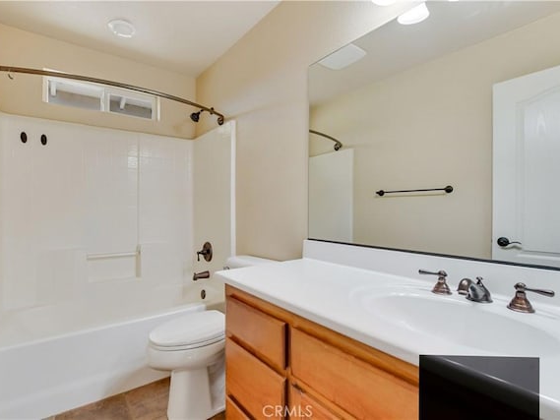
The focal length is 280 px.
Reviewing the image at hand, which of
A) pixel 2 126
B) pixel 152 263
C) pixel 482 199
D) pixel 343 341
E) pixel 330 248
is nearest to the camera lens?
pixel 343 341

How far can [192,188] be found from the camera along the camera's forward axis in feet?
9.18

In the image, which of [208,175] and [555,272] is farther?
[208,175]

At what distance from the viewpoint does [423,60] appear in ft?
3.77

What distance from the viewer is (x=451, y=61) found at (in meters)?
1.06

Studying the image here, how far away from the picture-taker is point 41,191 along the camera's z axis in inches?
81.4

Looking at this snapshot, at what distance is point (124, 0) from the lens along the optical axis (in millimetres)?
1695

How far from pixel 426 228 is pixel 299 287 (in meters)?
0.55

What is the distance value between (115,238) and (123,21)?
5.38 feet

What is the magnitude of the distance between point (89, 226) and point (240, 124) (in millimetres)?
1491

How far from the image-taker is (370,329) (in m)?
0.65

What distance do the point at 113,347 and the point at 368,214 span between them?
1.70m

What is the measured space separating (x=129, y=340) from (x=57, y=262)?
94 centimetres

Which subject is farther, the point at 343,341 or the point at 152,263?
the point at 152,263

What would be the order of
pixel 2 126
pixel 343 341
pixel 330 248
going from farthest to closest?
pixel 2 126 → pixel 330 248 → pixel 343 341

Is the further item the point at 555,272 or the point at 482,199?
the point at 482,199

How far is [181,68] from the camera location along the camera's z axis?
8.52 feet

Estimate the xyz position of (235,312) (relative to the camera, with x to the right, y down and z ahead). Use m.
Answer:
(-0.18, 0.41, 1.12)

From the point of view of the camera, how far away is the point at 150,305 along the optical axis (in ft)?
8.08

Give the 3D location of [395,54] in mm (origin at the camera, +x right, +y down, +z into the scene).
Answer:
(490, -664, 1230)

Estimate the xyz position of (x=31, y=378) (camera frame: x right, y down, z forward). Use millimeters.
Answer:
(-1349, 915, 1491)

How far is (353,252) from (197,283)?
68.3 inches

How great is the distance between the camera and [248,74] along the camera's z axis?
6.64ft
